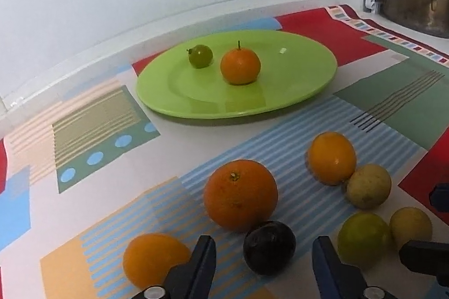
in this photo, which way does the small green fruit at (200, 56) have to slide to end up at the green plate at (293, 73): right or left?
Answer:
right
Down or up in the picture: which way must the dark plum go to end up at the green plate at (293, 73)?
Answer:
up
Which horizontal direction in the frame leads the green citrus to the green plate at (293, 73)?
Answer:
left
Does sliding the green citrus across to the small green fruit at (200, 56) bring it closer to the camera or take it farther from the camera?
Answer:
farther
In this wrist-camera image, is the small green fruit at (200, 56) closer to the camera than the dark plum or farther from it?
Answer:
farther
